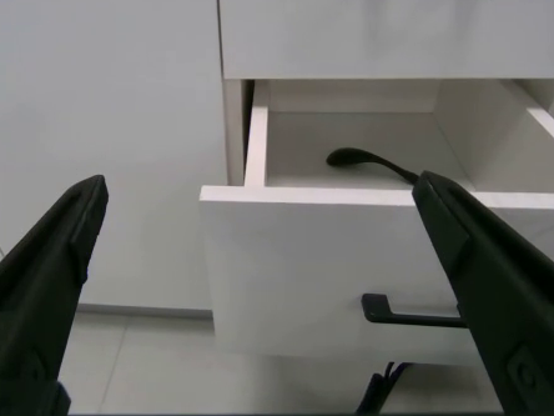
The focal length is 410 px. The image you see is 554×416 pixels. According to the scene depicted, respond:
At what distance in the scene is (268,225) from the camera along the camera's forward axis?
0.312 metres

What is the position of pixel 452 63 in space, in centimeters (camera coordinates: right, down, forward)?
(17.8, -14.9, 44.5)

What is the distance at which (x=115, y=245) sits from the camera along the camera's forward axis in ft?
2.008

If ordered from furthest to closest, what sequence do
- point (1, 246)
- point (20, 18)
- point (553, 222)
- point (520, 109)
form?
point (1, 246) → point (520, 109) → point (20, 18) → point (553, 222)

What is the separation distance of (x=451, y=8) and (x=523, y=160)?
0.644 ft

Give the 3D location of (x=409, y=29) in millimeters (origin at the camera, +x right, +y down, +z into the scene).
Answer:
(129, -175, 421)

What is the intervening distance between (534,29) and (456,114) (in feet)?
0.772

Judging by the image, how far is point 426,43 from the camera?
43.1cm

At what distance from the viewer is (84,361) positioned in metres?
0.730

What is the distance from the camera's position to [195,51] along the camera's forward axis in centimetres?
42.8

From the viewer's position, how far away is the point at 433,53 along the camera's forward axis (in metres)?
0.437

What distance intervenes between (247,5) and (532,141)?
13.37 inches

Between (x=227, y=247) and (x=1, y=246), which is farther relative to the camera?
(x=1, y=246)

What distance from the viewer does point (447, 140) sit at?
0.683 m

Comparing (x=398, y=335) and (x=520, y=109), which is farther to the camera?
(x=520, y=109)

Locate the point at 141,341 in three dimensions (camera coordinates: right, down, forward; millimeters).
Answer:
(-257, 253, 755)

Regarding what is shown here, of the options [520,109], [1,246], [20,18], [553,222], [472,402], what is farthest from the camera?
[472,402]

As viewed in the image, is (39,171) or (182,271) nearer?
(39,171)

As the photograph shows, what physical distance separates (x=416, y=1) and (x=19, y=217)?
1.904ft

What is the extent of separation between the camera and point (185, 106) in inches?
18.39

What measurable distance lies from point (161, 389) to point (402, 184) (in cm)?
52.4

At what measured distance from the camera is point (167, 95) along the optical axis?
458mm

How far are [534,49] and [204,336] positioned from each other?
0.651 meters
